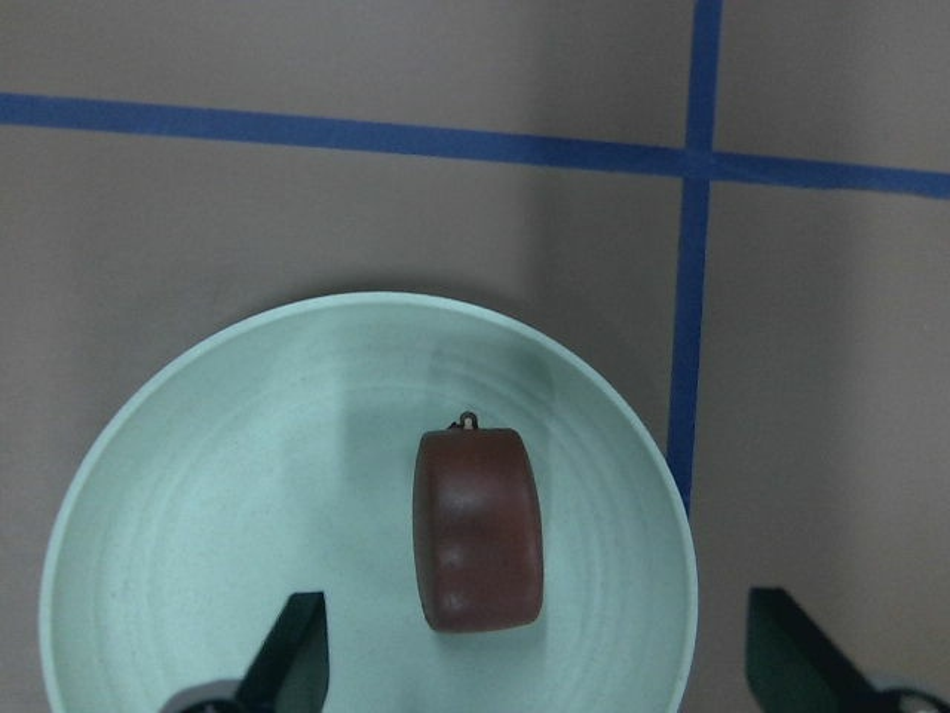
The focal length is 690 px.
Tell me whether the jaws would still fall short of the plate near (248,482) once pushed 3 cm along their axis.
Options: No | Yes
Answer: Yes
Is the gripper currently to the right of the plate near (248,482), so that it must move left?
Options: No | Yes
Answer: Yes
